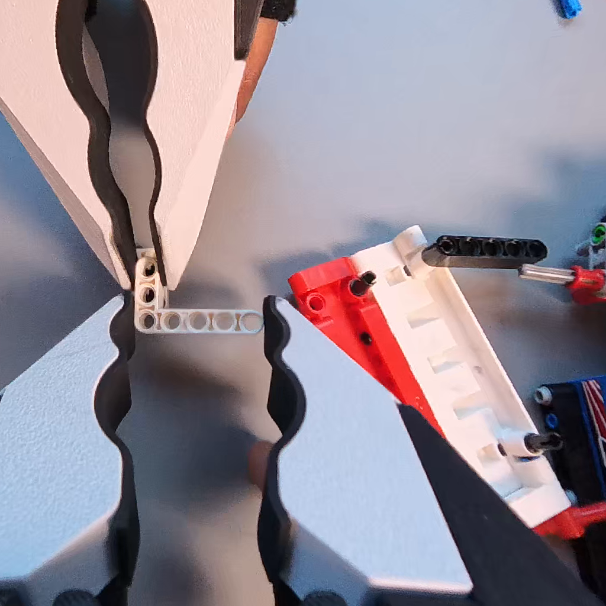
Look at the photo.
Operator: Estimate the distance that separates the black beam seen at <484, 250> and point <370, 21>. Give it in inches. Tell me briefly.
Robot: Measured in 3D, the distance from the black beam seen at <484, 250> to point <370, 21> is 4.3 inches.
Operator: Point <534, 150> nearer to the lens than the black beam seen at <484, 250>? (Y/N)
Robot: N.
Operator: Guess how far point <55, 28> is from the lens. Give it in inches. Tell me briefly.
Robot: From where the picture was taken, point <55, 28> is about 4.2 inches away.
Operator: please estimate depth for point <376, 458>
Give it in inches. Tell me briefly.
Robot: Seen from the camera, point <376, 458> lies at a depth of 3.3 inches.
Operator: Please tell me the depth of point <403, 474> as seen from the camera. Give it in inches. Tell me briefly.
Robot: Point <403, 474> sits 3.2 inches from the camera.
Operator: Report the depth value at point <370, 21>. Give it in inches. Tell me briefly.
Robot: The camera sees point <370, 21> at a depth of 8.3 inches.
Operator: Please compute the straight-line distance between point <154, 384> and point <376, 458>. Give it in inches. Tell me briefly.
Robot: Point <376, 458> lies at a distance from point <154, 384> of about 3.7 inches.
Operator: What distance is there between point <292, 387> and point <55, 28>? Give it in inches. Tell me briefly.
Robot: The estimated distance from point <55, 28> to point <292, 387> is 3.9 inches.
